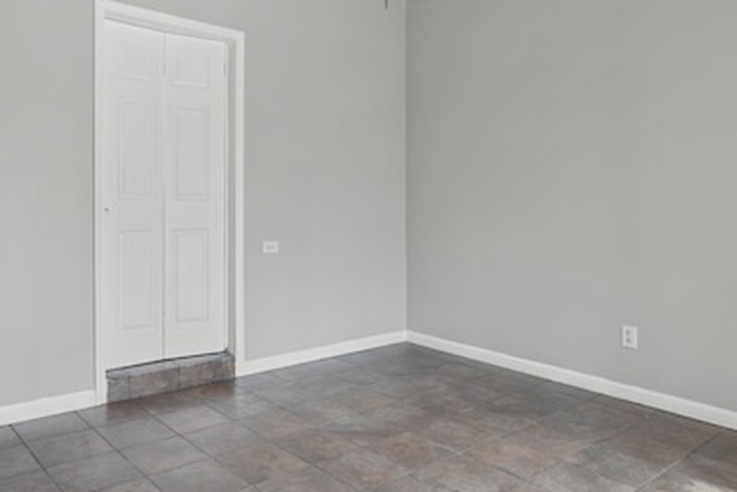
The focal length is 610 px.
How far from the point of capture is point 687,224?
12.1 feet

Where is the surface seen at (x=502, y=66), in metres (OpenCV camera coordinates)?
(0.94, -1.30, 4.50)

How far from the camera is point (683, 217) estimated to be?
146 inches

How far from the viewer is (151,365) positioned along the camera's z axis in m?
3.84

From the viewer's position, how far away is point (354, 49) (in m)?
4.74

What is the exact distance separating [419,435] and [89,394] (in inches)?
74.4

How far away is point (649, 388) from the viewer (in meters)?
3.90

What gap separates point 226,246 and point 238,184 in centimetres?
44

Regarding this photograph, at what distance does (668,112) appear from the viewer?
373 centimetres

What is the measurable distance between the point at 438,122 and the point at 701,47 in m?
1.85

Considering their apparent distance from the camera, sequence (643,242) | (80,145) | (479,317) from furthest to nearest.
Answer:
1. (479,317)
2. (643,242)
3. (80,145)

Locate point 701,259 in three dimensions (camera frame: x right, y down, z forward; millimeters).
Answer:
(1825, 68, 3667)

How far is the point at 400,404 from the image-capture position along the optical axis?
3725mm

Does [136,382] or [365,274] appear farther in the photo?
[365,274]

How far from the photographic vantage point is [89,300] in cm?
336

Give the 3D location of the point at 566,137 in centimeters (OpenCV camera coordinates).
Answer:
(128, -72, 419)

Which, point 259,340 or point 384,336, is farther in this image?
point 384,336

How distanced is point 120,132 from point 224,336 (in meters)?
1.57

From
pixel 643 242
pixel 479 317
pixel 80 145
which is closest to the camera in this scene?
pixel 80 145

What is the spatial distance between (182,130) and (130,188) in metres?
0.54

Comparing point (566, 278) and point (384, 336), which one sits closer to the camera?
point (566, 278)

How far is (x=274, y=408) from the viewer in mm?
3563

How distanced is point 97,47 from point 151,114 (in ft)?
1.87
